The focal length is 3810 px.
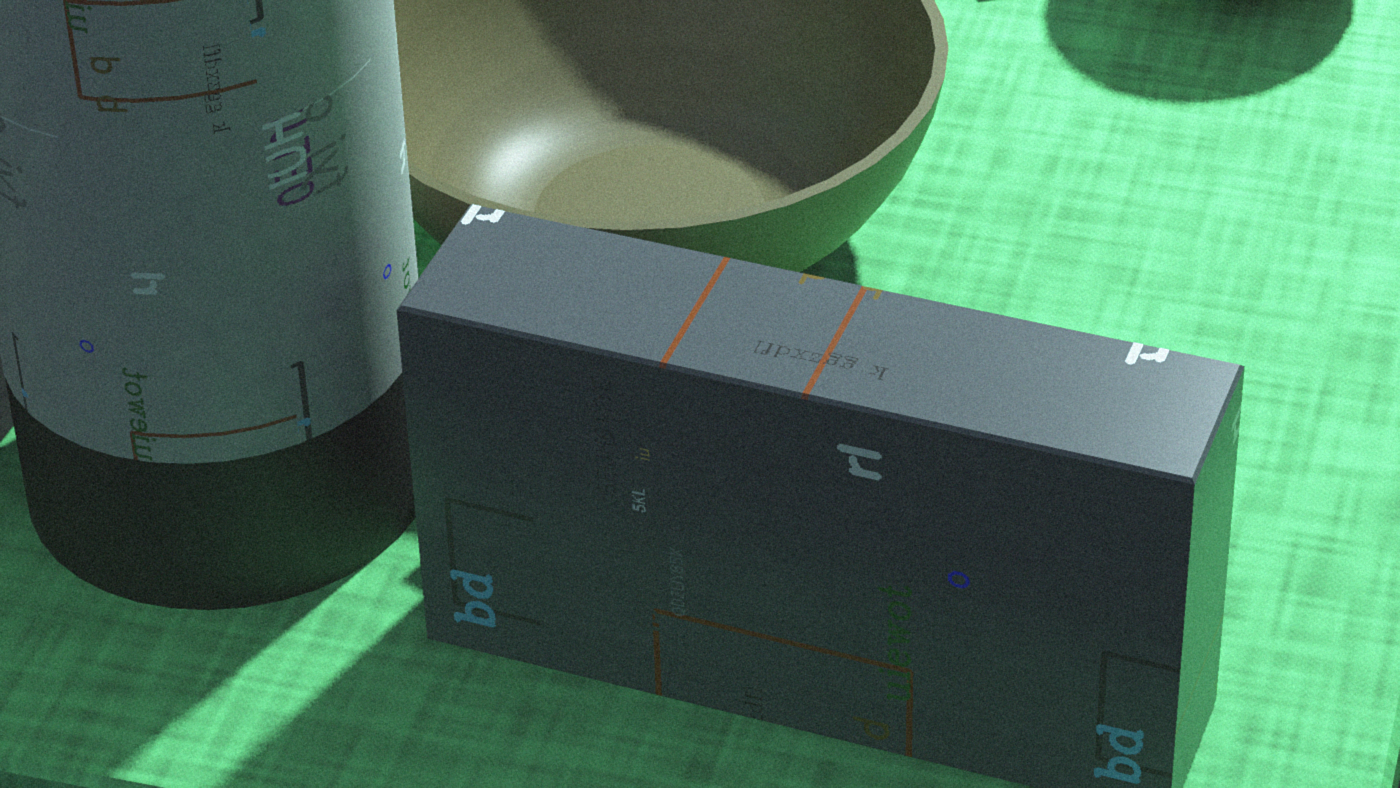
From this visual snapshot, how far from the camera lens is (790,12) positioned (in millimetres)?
908

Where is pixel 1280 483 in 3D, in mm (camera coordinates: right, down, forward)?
(124, 19, 813)

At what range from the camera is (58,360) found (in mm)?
758

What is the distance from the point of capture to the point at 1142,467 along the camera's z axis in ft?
2.246

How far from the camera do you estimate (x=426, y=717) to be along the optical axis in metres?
0.764

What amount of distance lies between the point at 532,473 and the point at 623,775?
0.063m

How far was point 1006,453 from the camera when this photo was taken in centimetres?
69.3

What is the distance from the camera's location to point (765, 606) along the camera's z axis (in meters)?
0.740

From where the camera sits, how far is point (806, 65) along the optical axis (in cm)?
90.5

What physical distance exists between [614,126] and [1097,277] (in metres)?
0.125

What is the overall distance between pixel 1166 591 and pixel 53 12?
0.231 meters

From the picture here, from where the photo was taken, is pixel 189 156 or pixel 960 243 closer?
pixel 189 156

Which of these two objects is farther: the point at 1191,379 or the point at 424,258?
the point at 424,258

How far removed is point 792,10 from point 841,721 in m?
0.221

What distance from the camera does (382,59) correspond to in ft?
2.436

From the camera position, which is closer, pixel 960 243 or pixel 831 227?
pixel 831 227

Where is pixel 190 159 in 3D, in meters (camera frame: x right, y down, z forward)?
(-0.096, -0.044, 0.718)
